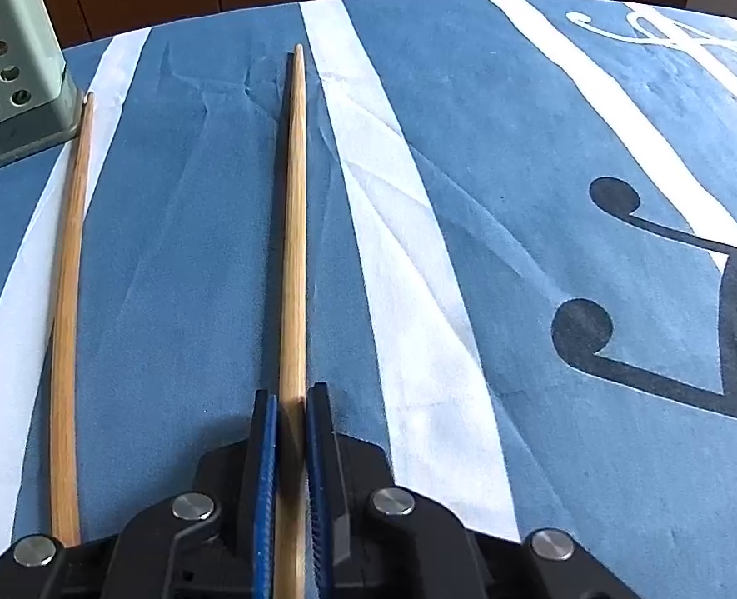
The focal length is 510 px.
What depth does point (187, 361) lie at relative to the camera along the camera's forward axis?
141 mm

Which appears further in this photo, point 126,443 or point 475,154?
point 475,154

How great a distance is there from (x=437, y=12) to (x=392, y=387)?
262mm

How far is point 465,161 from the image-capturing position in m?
0.20

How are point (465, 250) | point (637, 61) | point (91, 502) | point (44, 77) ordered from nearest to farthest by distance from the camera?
point (91, 502) < point (465, 250) < point (44, 77) < point (637, 61)

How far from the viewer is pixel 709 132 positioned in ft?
0.72

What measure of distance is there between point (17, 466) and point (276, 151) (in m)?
0.15

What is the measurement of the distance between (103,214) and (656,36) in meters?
0.37

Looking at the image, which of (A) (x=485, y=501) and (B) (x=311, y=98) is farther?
(B) (x=311, y=98)

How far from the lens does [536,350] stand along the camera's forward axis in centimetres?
14.3

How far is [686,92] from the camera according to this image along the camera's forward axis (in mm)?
244

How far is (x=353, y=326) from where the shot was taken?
149 millimetres

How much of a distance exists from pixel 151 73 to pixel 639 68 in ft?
0.94

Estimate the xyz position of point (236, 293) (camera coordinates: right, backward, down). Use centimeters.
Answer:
(-4.1, -15.6, -0.2)

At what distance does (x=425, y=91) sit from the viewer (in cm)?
22.9

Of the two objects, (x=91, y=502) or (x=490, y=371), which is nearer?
(x=91, y=502)

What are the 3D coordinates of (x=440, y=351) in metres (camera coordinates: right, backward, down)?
(0.020, -0.143, 0.014)

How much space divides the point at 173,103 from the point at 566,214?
188 millimetres

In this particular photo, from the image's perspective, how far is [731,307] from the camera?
0.15 m

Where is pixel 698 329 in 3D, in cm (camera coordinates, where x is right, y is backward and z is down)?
(11.0, -14.6, 1.1)

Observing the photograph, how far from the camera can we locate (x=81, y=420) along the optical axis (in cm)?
12.8

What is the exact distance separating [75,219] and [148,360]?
0.252 ft

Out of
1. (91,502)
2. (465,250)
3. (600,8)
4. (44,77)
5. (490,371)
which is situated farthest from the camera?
(600,8)
